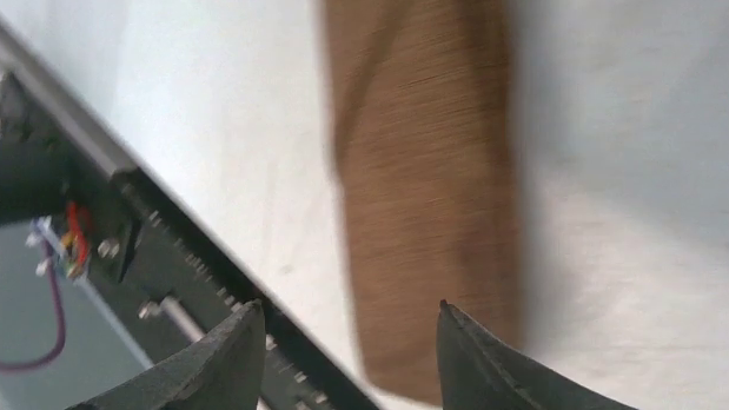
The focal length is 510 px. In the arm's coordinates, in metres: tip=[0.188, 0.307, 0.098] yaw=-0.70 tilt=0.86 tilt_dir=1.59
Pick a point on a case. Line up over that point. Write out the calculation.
Case: pixel (423, 184)
Where the gripper would land: (461, 255)
Error right in the picture ≈ -0.017 m
Error up in the picture ≈ 0.028 m
Picture right, in the arm's axes = (cos(yaw), sin(yaw)) = (cos(-0.70), sin(-0.70)) = (0.765, -0.644)
Picture up, in the arm's axes = (-sin(yaw), cos(yaw)) = (0.644, 0.765)
Move = error right × picture right + error up × picture up = -0.017 × (0.765, -0.644) + 0.028 × (0.644, 0.765) = (0.005, 0.032) m
New position = tip + move = (0.188, 0.307) + (0.005, 0.032) = (0.193, 0.339) m
Length of the move = √(0.005² + 0.032²) = 0.032 m
Lined up to begin with (within 0.02 m)? 0.032 ≥ 0.02, so no
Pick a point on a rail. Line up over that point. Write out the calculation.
Rail: pixel (206, 266)
Where the gripper would land: (461, 255)
Error right in the picture ≈ -0.186 m
Error up in the picture ≈ -0.045 m
Picture right, in the arm's axes = (cos(yaw), sin(yaw)) = (cos(-0.70), sin(-0.70)) = (0.765, -0.644)
Picture up, in the arm's axes = (-sin(yaw), cos(yaw)) = (0.644, 0.765)
Move = error right × picture right + error up × picture up = -0.186 × (0.765, -0.644) + (-0.045) × (0.644, 0.765) = (-0.171, 0.085) m
New position = tip + move = (0.188, 0.307) + (-0.171, 0.085) = (0.017, 0.392) m
Length of the move = √((-0.171)² + 0.085²) = 0.191 m
Lined up to begin with (within 0.02 m)? 0.191 ≥ 0.02, so no
